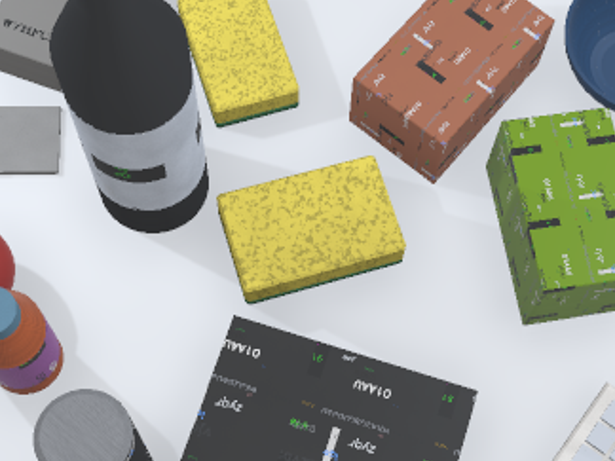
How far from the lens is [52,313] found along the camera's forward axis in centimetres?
82.2

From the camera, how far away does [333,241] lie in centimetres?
81.4

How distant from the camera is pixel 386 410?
0.764 meters

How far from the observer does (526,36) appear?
2.748ft

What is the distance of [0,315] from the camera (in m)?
0.713

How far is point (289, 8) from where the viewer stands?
917 millimetres

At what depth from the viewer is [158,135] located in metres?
0.717

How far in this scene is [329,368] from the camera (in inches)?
30.49

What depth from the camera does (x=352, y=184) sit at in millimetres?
830
